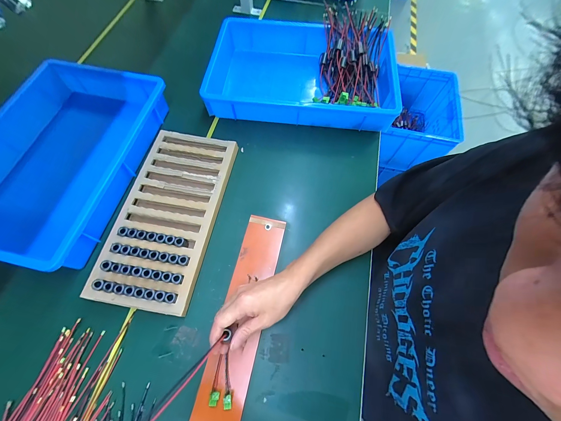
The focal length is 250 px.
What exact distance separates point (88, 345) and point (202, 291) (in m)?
0.19

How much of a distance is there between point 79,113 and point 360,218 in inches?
27.10

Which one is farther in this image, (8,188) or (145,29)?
(145,29)

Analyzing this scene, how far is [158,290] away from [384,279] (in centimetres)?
36.7

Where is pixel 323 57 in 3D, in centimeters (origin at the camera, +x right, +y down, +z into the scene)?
(10.8, -38.5, 62.0)

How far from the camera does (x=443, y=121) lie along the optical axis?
1065mm

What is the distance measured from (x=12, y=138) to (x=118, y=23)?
0.49m

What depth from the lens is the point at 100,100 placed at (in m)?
0.59

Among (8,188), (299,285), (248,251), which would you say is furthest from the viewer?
(8,188)

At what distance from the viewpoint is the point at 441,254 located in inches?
10.86

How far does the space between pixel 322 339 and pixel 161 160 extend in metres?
0.46

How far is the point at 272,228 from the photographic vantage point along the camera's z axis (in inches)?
18.66

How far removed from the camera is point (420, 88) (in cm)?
109.3

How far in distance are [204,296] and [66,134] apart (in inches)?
20.51

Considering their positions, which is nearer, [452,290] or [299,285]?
[452,290]

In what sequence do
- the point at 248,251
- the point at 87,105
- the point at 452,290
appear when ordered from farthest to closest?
the point at 87,105, the point at 248,251, the point at 452,290

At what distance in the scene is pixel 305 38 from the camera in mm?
615

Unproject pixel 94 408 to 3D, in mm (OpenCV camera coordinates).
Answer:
(-273, 291, 361)

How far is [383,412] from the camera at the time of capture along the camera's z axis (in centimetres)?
34.6

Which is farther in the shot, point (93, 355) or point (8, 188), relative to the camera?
point (8, 188)

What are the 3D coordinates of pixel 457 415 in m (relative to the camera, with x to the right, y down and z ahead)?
(0.150, 0.174, 0.208)

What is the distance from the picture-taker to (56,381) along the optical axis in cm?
37.1

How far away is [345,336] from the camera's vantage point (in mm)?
406
